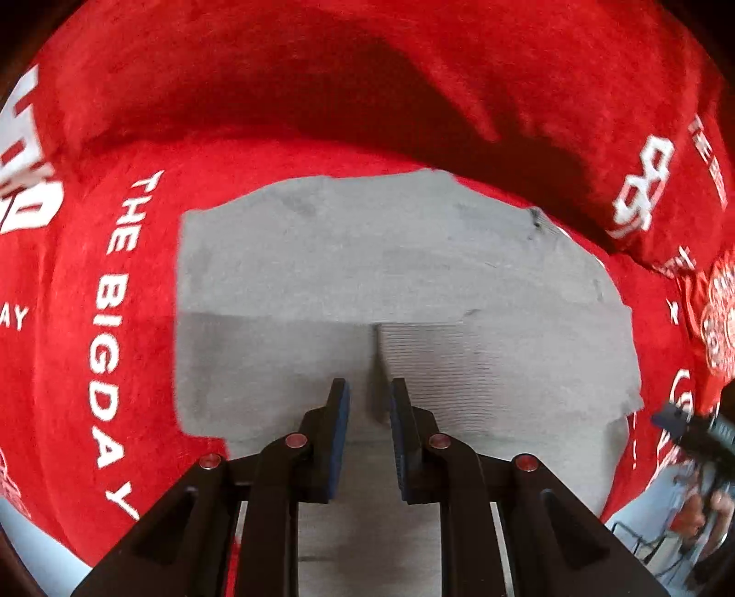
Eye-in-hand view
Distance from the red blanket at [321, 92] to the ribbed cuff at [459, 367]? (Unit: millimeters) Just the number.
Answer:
231
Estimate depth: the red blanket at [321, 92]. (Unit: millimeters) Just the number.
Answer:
166
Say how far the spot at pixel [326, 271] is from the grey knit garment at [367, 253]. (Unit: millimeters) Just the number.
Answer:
34
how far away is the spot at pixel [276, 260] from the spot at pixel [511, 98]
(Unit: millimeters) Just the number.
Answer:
217
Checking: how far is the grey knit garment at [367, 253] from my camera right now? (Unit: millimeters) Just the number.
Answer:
203
